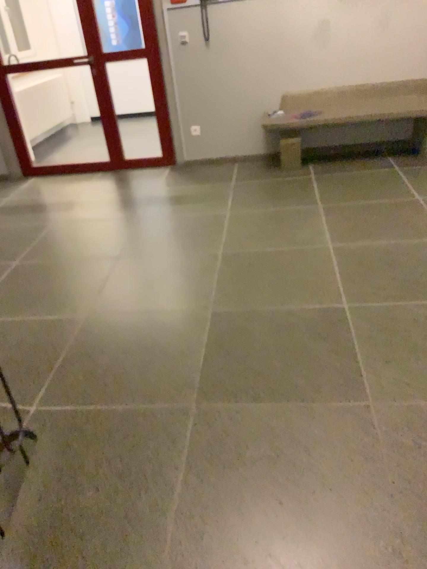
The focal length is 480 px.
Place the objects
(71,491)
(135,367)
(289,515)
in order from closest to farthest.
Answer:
(289,515)
(71,491)
(135,367)

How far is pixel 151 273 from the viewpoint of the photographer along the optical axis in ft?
9.60

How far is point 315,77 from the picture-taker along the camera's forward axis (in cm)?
434

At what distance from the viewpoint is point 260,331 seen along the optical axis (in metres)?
2.30

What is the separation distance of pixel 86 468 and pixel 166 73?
380 centimetres

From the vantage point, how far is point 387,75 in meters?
4.27

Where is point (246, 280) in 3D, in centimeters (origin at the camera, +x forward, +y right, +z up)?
(273, 20, -1)

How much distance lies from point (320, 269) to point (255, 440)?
4.20 ft

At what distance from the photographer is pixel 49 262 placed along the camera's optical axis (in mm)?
3242

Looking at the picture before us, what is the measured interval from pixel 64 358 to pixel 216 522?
3.80 ft

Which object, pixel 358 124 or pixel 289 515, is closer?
pixel 289 515

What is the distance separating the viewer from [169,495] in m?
1.58

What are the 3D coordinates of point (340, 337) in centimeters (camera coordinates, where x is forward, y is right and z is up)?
(218, 58, -27)

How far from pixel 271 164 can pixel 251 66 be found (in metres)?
0.89

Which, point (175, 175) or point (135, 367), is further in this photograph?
point (175, 175)

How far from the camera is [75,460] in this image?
5.73ft

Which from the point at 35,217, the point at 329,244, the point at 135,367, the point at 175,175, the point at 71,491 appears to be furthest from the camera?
the point at 175,175

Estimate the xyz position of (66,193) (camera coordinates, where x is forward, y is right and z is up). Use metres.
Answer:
(4.48, -1.37, 0.80)

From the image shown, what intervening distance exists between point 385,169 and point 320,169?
54cm

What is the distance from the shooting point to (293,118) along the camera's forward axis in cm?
416

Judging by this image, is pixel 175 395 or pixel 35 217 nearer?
pixel 175 395

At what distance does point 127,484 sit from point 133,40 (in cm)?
419

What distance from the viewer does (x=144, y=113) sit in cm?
487
